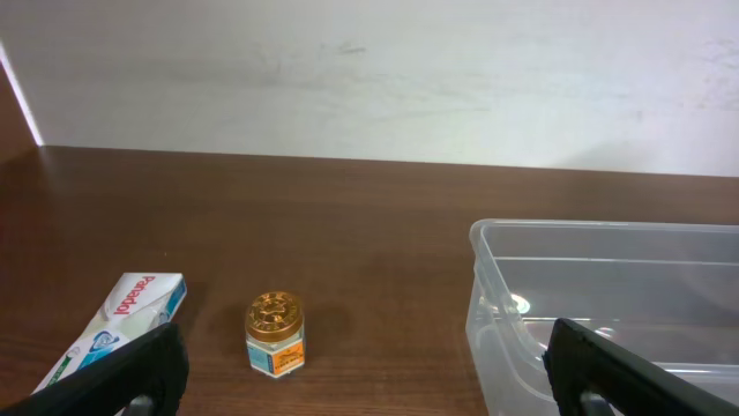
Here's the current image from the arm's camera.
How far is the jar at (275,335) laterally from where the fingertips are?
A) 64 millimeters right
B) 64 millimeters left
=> B) 64 millimeters left
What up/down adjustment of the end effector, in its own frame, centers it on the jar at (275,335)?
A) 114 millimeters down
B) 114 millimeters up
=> A) 114 millimeters down
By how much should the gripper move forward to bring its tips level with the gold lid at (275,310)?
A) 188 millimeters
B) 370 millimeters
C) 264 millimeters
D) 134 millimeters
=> D) 134 millimeters
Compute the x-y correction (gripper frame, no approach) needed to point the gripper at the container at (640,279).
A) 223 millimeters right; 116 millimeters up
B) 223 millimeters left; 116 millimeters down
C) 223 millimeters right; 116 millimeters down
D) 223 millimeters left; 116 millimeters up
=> C) 223 millimeters right; 116 millimeters down
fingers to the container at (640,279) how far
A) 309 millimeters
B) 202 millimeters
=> A) 309 millimeters
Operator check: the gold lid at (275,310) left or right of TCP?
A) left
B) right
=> A) left
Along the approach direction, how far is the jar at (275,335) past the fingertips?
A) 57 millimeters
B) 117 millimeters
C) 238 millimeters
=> B) 117 millimeters
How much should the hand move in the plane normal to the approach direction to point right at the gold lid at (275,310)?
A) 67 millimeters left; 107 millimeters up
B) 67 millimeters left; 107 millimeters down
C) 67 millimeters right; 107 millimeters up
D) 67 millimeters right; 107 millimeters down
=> B) 67 millimeters left; 107 millimeters down
